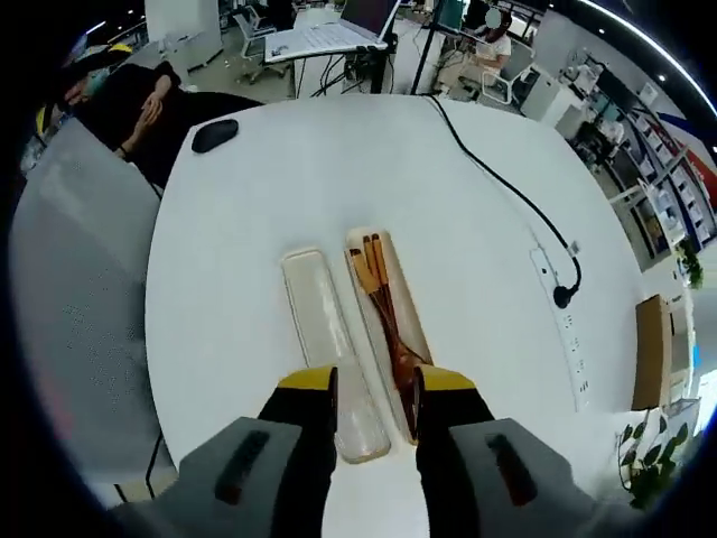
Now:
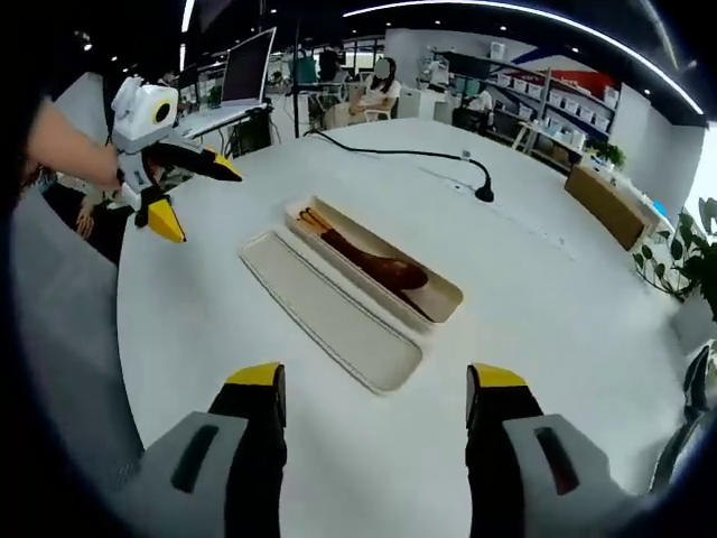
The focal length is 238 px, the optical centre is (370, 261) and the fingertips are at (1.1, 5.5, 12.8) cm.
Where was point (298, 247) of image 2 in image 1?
[343, 293]
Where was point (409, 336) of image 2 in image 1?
[388, 431]
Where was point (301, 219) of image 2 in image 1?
[362, 252]
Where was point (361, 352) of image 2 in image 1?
[346, 424]
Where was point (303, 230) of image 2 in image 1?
[355, 276]
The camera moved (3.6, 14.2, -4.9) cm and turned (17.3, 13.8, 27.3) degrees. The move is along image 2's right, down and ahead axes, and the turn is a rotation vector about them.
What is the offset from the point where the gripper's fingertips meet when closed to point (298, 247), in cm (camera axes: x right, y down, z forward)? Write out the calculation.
Same point in image 1: (343, 293)
Lens distortion: small
Corrected for the turn = (343, 293) rotated by (-17.3, -13.8, -27.3) degrees = (318, 399)
Shift in y = 399 - 247 = 152 px
Pixels from centre = 399 - 261 = 138 px
Depth = (focal length * move down - pixels from centre * move ahead) / shift = (238 * 14.2 - 138 * (-4.9)) / 152 = (3379.6 - (-676.2)) / 152 = 4055.8 / 152 = 26.7 cm
Right of the camera: about -8.4 cm
Down from the camera: about -1.6 cm
From the fingertips = (right, down, depth) - fingertips = (-8.4, -1.6, 26.7) - (1.1, 5.5, 12.8) = (-9.5, -7.1, 13.9) cm
Would closing now pinch that exact spot? no
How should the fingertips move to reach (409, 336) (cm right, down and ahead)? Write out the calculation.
Same point in image 1: (388, 431)
Lens distortion: too large to triangulate
Estimated depth: about 19.9 cm
Right of the camera: about 3.4 cm
Down from the camera: about 6.6 cm
From the fingertips = (right, down, depth) - fingertips = (3.4, 6.6, 19.9) - (1.1, 5.5, 12.8) = (2.3, 1.1, 7.1) cm
Would closing now pinch that exact spot? no
